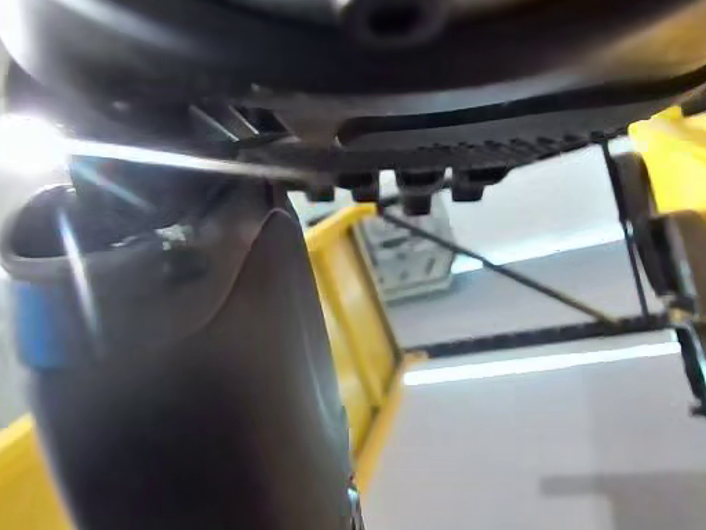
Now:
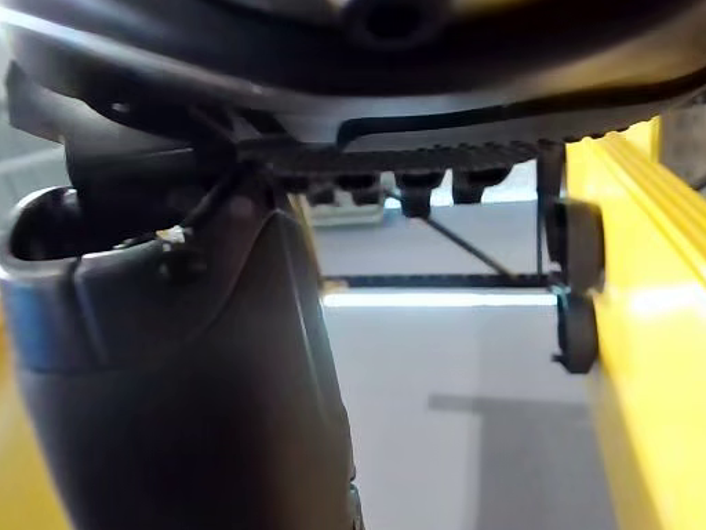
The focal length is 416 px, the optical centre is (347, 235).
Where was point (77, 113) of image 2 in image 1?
moved
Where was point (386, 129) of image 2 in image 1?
on the gripper
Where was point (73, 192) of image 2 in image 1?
on the gripper
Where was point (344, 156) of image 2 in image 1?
on the gripper
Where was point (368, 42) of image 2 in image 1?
on the gripper
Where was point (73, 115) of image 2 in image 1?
moved
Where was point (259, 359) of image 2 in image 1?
on the gripper
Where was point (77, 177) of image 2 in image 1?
on the gripper
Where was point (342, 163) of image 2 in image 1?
on the gripper
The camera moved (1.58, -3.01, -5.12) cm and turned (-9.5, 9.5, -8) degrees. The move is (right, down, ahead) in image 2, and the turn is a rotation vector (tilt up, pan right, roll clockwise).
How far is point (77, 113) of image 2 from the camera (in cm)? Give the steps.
In image 1: it moved, so can't triangulate
Depth ≈ 6.9 cm
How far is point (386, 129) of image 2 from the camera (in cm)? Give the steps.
In image 1: it moves with the camera, so can't triangulate
Depth ≈ 6.5 cm
